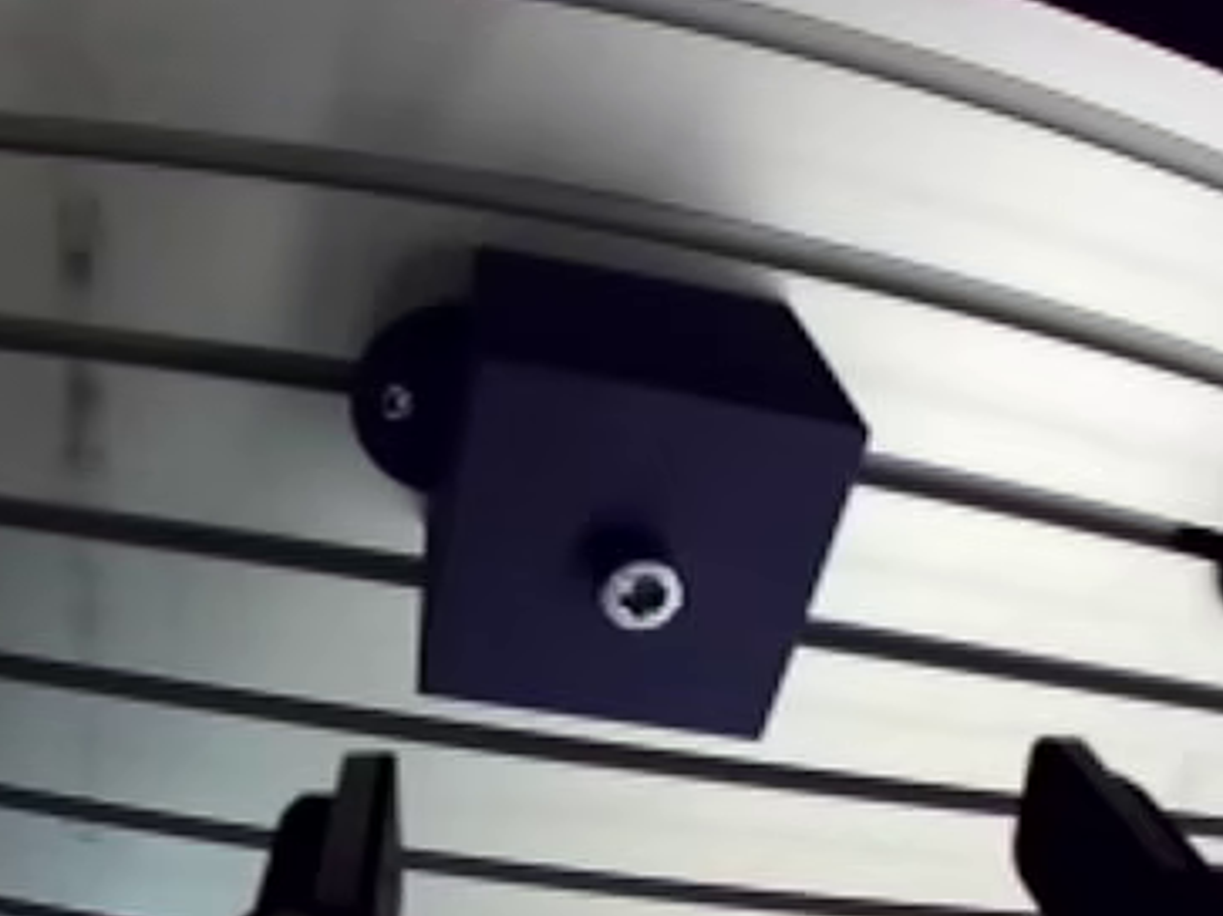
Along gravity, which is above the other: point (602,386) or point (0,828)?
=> point (602,386)
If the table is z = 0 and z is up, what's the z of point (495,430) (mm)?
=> 70
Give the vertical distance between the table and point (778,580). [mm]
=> 70
